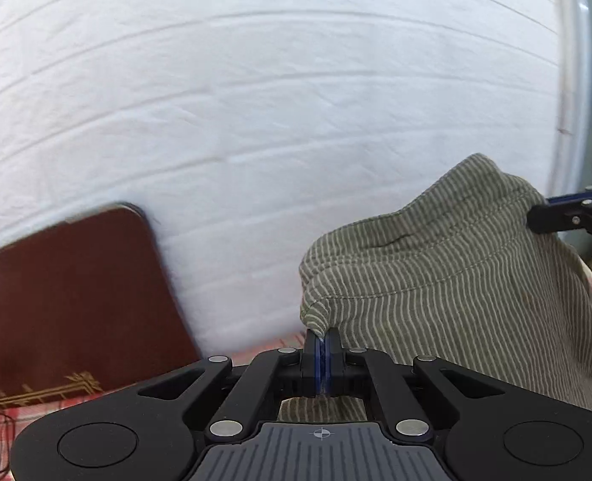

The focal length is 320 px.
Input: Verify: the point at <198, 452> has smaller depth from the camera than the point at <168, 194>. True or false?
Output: True
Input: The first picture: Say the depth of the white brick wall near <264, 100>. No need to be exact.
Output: Approx. 12 inches
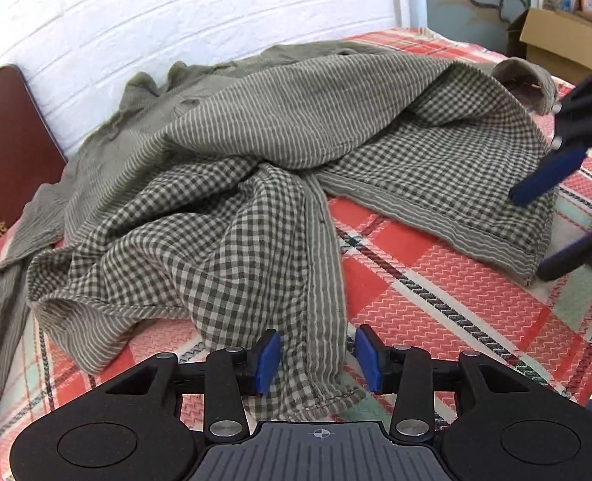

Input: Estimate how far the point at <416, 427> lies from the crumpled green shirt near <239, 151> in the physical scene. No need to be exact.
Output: Approx. 8 inches
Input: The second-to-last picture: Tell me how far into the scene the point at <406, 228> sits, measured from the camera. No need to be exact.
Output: Approx. 7 inches
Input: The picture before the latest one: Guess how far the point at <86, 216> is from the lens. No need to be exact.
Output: Approx. 11 inches
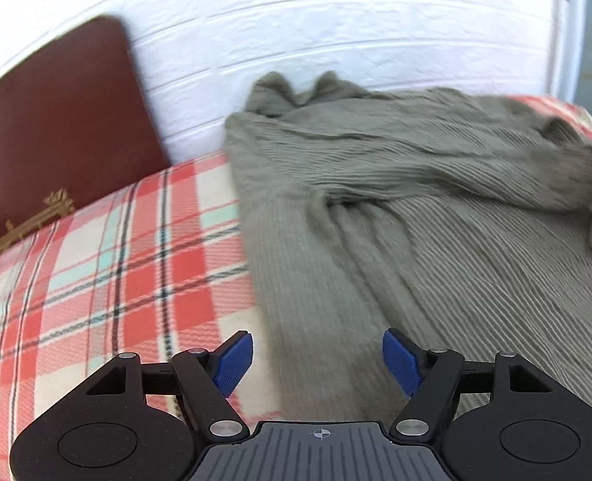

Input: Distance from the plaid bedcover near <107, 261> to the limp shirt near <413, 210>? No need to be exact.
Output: Approx. 12 inches
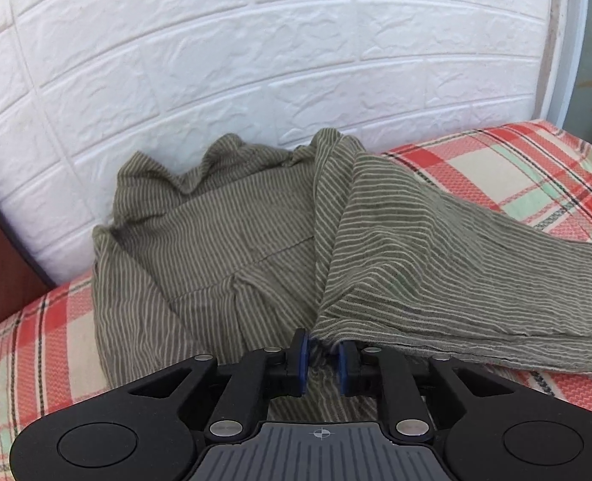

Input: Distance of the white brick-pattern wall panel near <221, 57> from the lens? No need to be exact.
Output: Approx. 9 inches
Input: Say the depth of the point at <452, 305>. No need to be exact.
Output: Approx. 6 inches
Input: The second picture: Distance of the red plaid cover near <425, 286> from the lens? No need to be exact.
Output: Approx. 7 inches
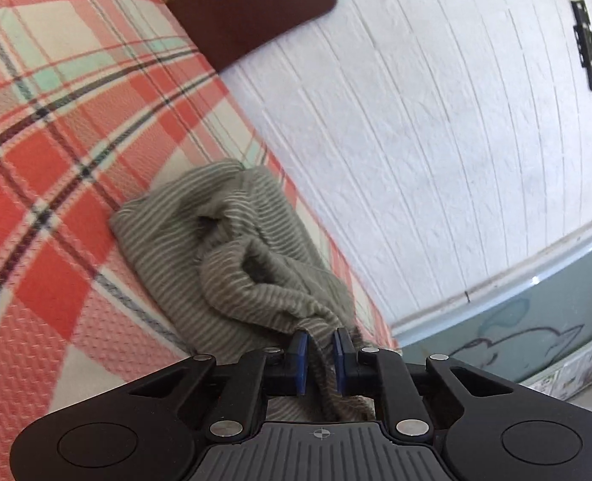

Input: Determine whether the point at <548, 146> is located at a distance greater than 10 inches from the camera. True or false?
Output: True
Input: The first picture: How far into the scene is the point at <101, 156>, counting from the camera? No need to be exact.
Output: Approx. 11 inches
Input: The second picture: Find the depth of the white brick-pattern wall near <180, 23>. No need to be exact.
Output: Approx. 17 inches
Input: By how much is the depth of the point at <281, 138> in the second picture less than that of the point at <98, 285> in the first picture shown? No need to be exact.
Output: 3 inches
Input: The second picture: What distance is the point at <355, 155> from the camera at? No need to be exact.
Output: Approx. 10 inches
